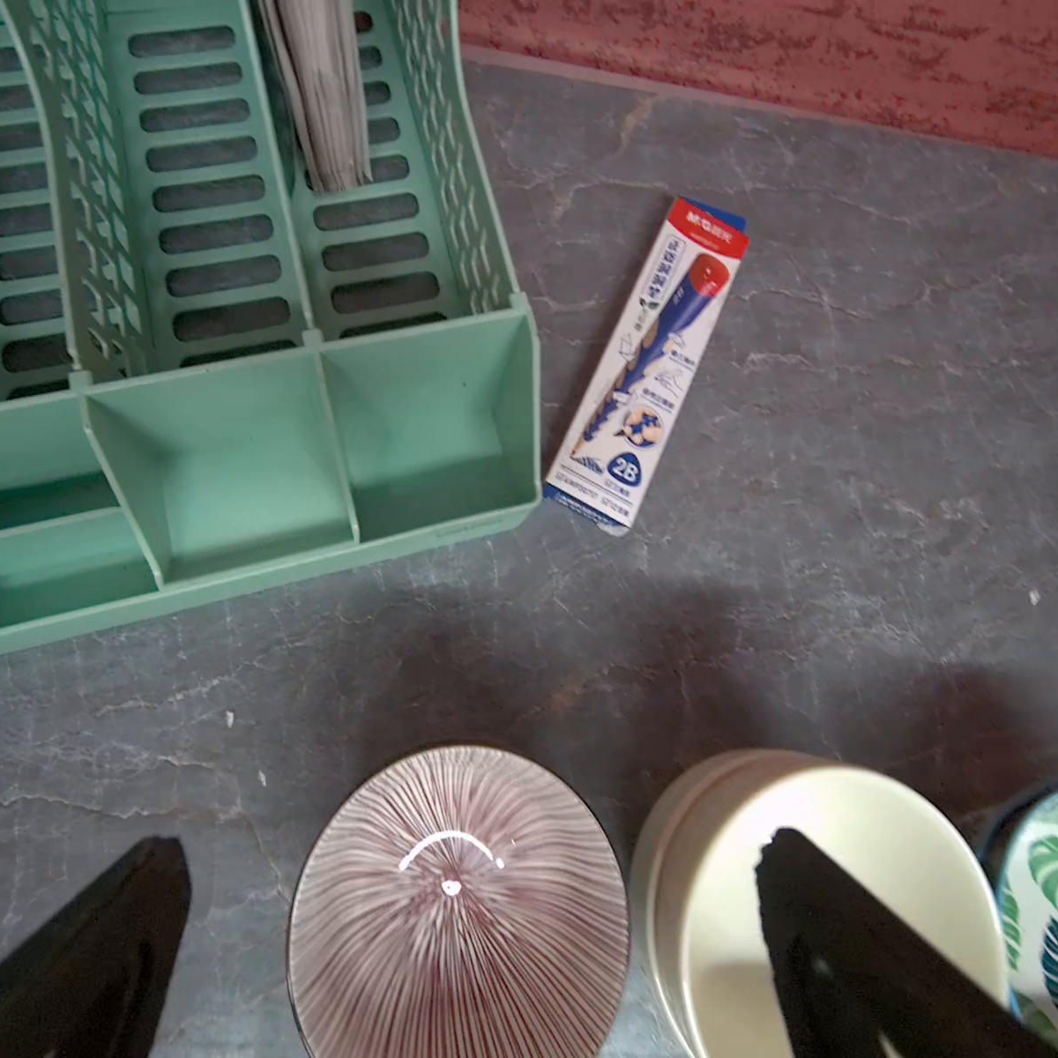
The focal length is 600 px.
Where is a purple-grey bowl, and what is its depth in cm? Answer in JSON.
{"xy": [454, 917], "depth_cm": 23.7}
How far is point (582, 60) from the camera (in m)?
0.389
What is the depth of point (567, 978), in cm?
21.5
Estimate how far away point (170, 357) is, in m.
0.295
